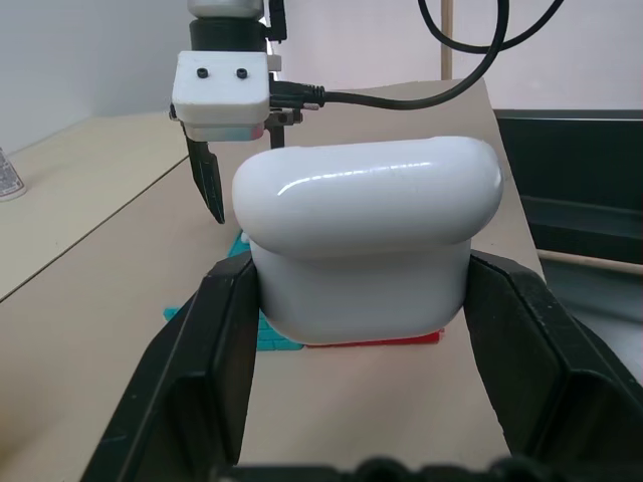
**Question:** How far is the case seen at (367, 242) from where the picture was taken? Tell me briefly.
**Answer:** 7.6 centimetres from the camera.

**Question:** Camera-to-pixel (236, 281) range? Tell me briefly.
**Answer:** 8.0 centimetres.

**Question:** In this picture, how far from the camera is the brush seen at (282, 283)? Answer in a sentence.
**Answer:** I can't see the brush here.

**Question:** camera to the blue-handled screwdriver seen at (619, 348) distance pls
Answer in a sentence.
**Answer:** This photo doesn't show any blue-handled screwdriver.

